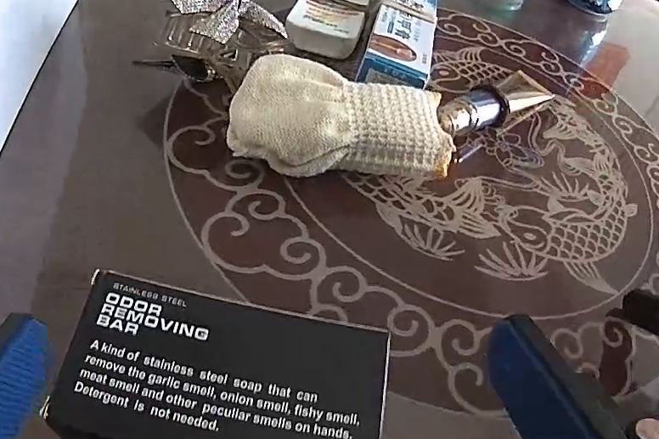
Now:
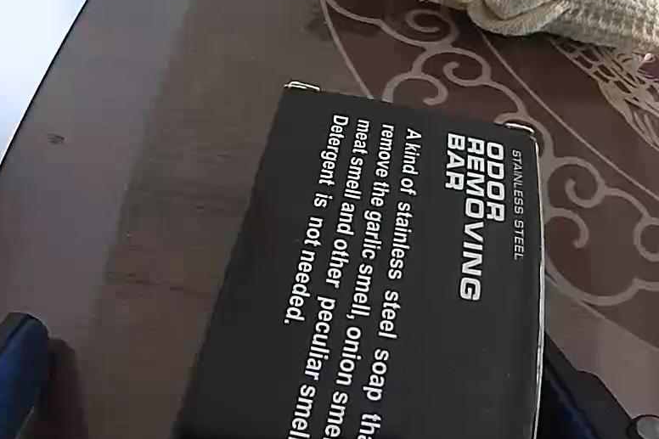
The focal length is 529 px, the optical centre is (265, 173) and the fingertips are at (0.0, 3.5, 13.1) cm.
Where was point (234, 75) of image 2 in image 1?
[101, 220]
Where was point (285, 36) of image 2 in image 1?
[139, 185]
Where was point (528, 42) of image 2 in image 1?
[320, 178]
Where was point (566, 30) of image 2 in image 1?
[350, 166]
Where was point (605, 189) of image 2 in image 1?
[366, 287]
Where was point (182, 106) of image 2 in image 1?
[67, 241]
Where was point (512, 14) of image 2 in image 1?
[300, 162]
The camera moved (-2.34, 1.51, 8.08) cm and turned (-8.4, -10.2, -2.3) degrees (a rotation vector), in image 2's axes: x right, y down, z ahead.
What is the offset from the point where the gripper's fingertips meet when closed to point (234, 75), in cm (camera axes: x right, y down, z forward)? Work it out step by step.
Same point in image 1: (101, 220)
Lens distortion: small
Without the rotation = (101, 220) rotated by (8.4, 10.2, 2.3) degrees = (200, 137)
Shift in y = 137 - 75 = 62 px
Pixels from centre = 137 - 173 = -36 px
Depth = (focal length * move down - pixels from centre * move ahead) / shift = (529 * 1.51 - (-36) * 8.08) / 62 = (798.79 - (-290.88)) / 62 = 1089.67 / 62 = 17.6 cm
Right of the camera = (x - centre x) * depth / focal length = (234 - 265) * 17.6 / 529 = -1.0 cm
Down from the camera = (y - centre y) * depth / focal length = (75 - 173) * 17.6 / 529 = -3.3 cm
Offset = (right, down, depth) - fingertips = (-1.0, -3.3, 17.6) - (0.0, 3.5, 13.1) = (-1.0, -6.8, 4.5) cm
Would the fingertips close on that exact spot? no
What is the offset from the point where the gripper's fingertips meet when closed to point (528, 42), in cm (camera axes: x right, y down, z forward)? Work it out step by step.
Same point in image 1: (320, 178)
Lens distortion: too large to triangulate
Estimated depth ~ 18.1 cm
Right of the camera ~ 10.1 cm
Down from the camera ~ -5.0 cm
Offset = (right, down, depth) - fingertips = (10.1, -5.0, 18.1) - (0.0, 3.5, 13.1) = (10.1, -8.5, 5.0) cm
Would the fingertips close on that exact spot? no
